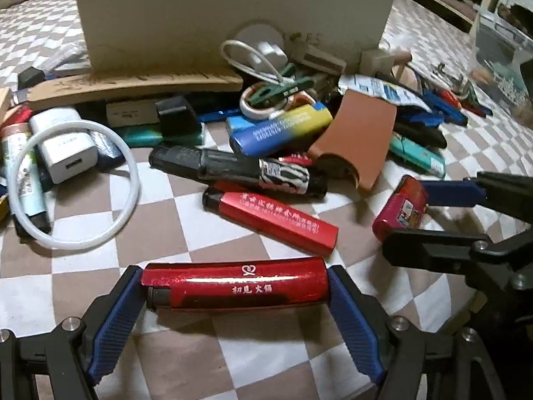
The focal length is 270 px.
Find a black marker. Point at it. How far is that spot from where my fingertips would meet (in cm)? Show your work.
Where the fingertips would meet: at (232, 267), depth ≈ 13.1 cm
Black marker: at (235, 170), depth ≈ 14.9 cm
Forward = object depth - fingertip depth = 14.9 - 13.1 = 1.8 cm
Right of the fingertips ≈ 0.2 cm
Down from the fingertips ≈ -5.0 cm
Total distance = sqrt(forward^2 + right^2 + down^2) = sqrt(1.8^2 + 0.2^2 + (-5.0)^2) = 5.3 cm
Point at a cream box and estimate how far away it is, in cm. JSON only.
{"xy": [235, 8], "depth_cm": 17.3}
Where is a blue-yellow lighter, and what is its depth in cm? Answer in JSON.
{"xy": [279, 128], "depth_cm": 16.9}
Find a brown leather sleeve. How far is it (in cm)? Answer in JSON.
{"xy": [358, 143], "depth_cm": 15.9}
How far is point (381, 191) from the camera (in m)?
0.171
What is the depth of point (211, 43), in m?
0.193
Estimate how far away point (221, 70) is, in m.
0.203
